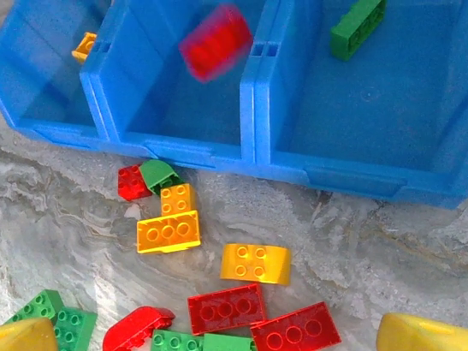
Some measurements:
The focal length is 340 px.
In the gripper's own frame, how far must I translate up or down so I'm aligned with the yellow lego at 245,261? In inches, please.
down 3.8
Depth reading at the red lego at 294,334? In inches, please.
10.3
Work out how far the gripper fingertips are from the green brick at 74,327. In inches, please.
11.0
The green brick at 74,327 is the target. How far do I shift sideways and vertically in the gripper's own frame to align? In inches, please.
left 5.3 and down 6.8
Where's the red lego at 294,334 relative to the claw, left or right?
right
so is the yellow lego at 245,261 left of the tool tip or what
No
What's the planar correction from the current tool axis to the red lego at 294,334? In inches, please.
right 2.5 and down 5.2
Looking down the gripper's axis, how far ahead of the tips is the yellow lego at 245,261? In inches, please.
6.9
